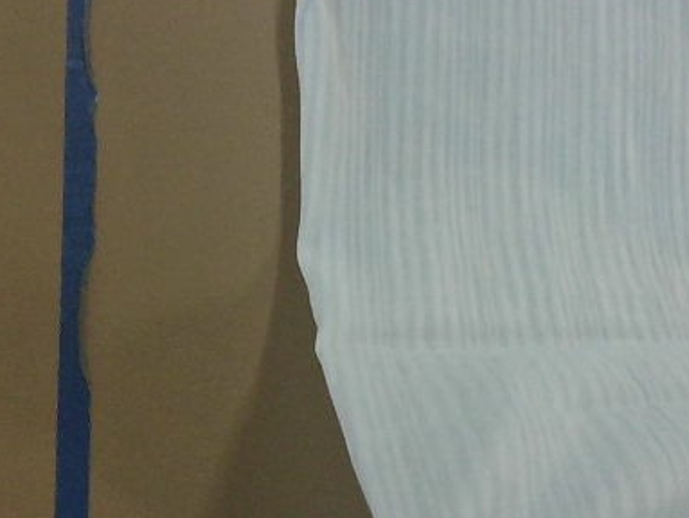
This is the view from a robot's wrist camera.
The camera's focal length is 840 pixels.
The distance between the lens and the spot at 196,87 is twenty-seven centimetres.
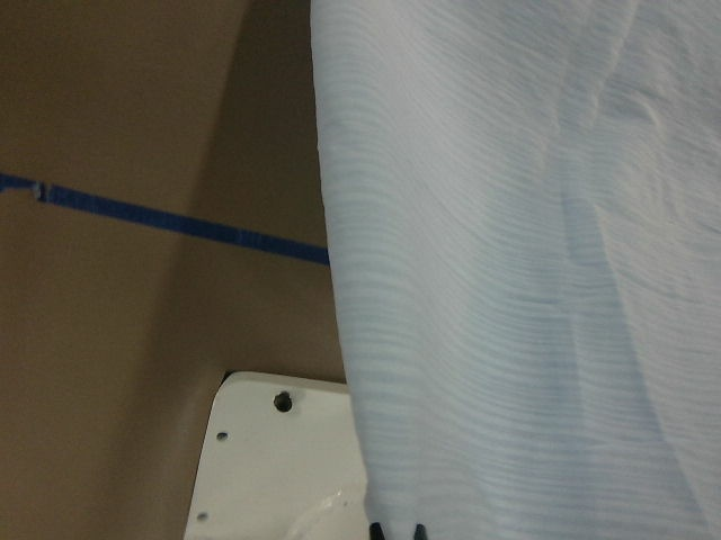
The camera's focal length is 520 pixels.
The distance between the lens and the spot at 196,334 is thirty centimetres.
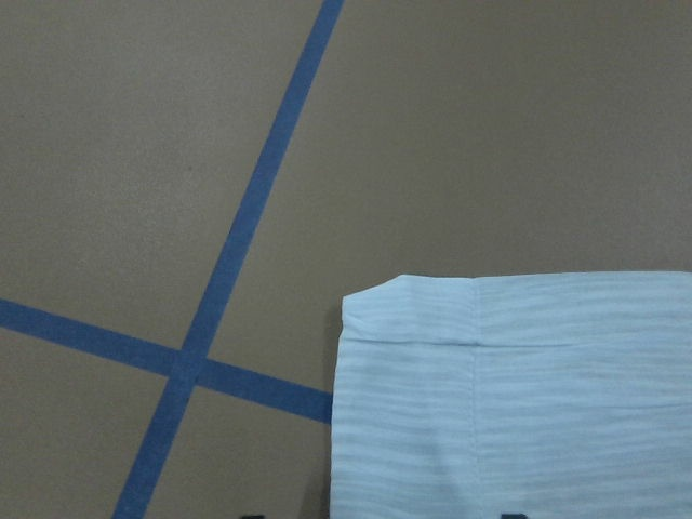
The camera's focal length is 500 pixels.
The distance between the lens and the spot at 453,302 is eighteen centimetres.
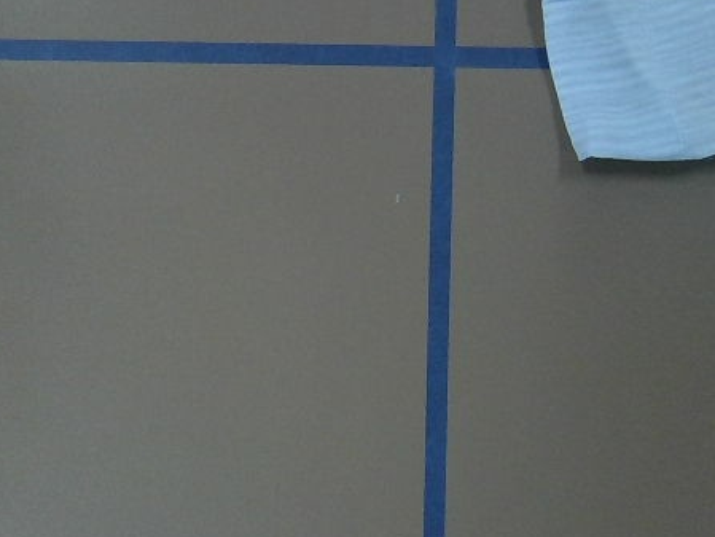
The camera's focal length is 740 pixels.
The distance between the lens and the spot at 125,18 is thirty-five centimetres.
